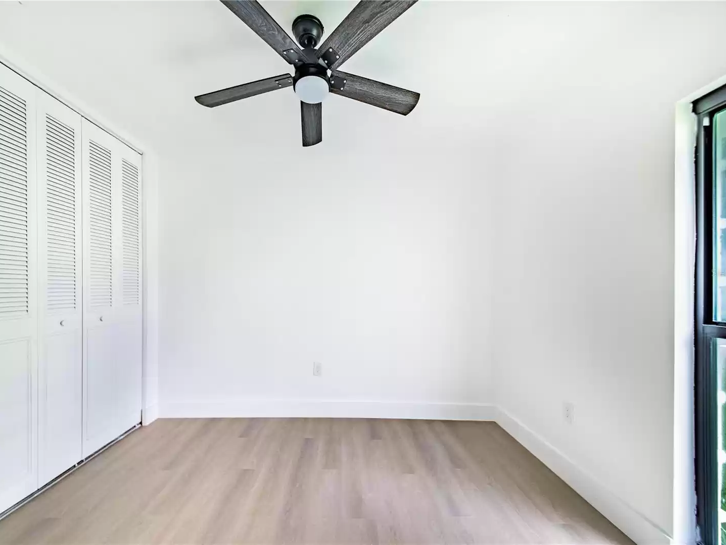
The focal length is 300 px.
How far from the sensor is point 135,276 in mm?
2319

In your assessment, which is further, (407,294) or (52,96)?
(407,294)

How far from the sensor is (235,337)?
8.45 ft

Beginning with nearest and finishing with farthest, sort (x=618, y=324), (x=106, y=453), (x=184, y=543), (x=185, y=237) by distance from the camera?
(x=184, y=543) → (x=618, y=324) → (x=106, y=453) → (x=185, y=237)

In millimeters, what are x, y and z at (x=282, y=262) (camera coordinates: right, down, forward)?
(-715, -91, 2619)

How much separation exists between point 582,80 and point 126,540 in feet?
10.3

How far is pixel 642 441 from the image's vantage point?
1.40m

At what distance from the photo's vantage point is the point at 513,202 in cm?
243

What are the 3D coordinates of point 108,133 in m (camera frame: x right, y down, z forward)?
(-1.80, -0.98, 2.05)

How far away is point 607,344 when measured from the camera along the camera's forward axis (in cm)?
158

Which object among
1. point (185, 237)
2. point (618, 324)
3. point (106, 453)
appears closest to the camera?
point (618, 324)

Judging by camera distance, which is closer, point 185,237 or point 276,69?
point 276,69

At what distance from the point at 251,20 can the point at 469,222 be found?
2129 millimetres

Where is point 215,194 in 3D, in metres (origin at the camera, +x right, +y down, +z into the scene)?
(-1.29, -0.67, 2.57)

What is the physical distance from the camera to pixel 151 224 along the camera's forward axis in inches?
96.9

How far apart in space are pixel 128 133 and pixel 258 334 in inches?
72.2

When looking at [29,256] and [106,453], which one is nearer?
[29,256]

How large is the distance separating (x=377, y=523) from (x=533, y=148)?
8.01 feet

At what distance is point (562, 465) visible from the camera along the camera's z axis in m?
1.84

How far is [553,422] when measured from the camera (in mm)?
1950

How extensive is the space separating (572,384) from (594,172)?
3.83 ft

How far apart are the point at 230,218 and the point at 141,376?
1.46 metres

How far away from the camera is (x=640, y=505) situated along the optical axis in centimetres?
140
